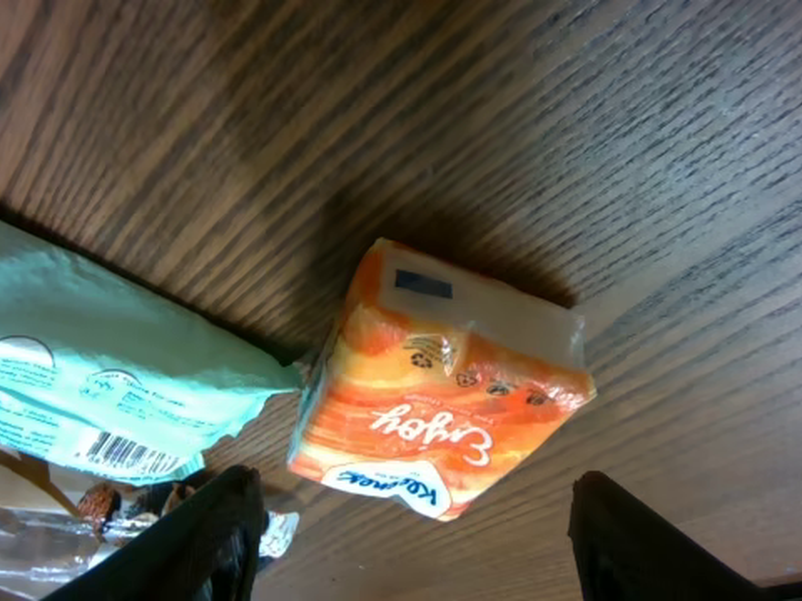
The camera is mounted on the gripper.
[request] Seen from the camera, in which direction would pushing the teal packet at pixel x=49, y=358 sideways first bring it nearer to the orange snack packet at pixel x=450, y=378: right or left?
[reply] Right
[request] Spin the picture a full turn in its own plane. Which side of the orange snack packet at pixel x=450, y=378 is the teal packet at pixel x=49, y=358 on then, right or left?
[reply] Left
